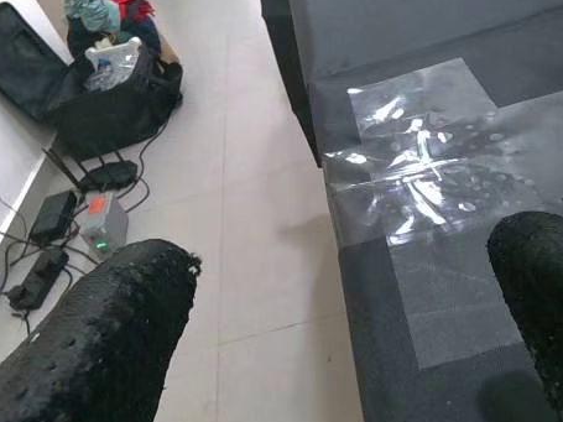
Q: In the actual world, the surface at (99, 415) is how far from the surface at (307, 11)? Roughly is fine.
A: 13 inches
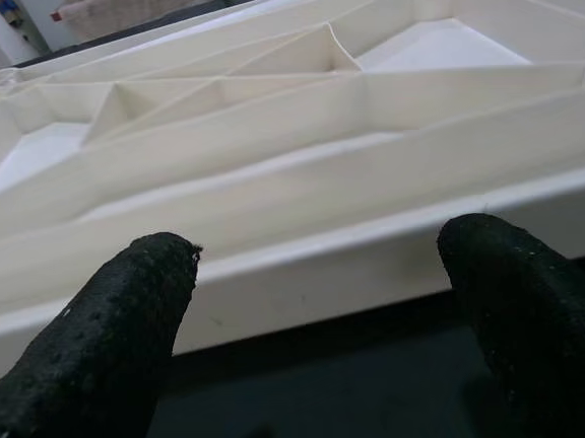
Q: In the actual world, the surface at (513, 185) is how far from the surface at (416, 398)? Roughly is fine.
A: 3 inches
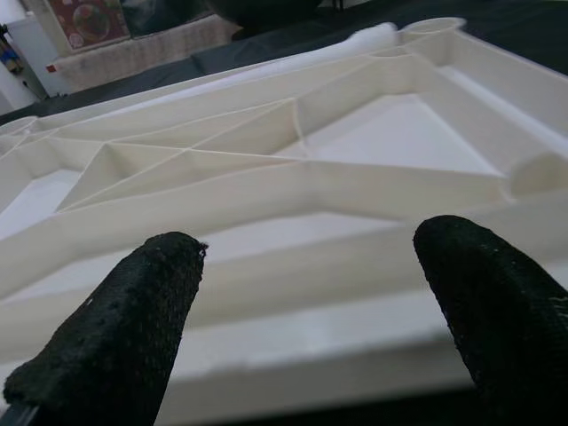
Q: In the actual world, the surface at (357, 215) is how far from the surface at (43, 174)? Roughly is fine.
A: 12 inches
